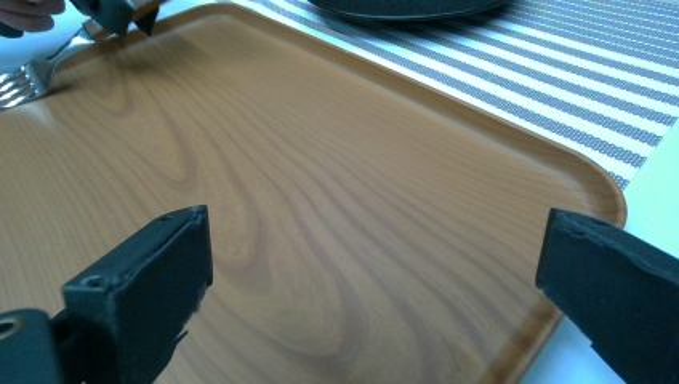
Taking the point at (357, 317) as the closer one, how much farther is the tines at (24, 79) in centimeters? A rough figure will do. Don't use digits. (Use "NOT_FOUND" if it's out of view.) thirteen centimetres
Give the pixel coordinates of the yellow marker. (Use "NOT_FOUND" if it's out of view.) NOT_FOUND
